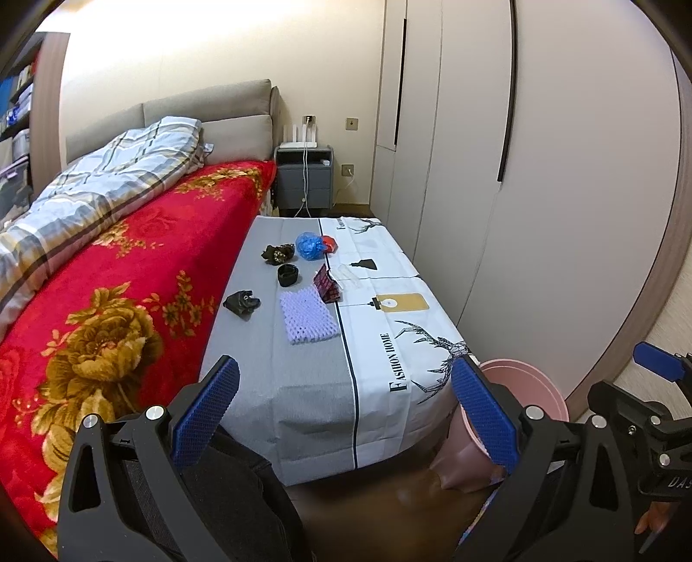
Prompt: How far is the red scrap at pixel (329, 242) away from the grey nightstand at pixel (305, 182)? No need to be exact.
Response: Just about 87 centimeters.

Prompt: How far is the dark red wrapper at pixel (327, 288) away from the low cloth-covered table at pixel (302, 381)? No need to be exact.
Response: Just about 21 centimeters.

Prompt: How far is the spot at pixel (162, 219) away from the spot at pixel (222, 284)? No need to be exact.
Response: Just about 27 centimeters.

